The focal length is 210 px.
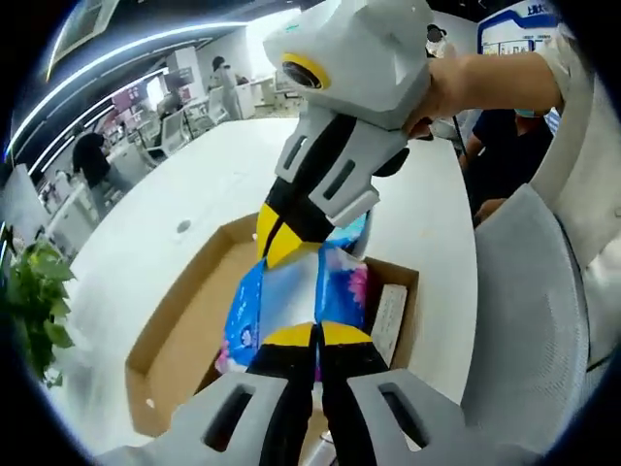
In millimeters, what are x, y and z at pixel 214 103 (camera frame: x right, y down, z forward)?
(-1525, -1896, 2321)

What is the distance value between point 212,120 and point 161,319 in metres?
3.056

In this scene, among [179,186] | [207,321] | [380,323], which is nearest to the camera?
[380,323]

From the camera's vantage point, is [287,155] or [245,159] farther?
[245,159]

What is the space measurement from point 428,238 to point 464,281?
0.103 meters

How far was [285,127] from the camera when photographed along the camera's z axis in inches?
29.66

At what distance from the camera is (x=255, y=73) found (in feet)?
12.498

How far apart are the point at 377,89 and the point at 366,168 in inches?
1.73

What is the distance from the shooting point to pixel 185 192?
506 mm

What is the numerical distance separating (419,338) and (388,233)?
0.186 m

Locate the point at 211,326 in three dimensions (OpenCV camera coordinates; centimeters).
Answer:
(-14.2, 12.6, 22.5)

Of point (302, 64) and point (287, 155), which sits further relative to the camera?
point (287, 155)

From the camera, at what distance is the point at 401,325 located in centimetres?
18.4

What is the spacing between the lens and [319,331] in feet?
0.337

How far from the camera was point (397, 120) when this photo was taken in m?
0.085

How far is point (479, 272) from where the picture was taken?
292 mm

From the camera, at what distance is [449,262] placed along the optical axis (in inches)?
11.52
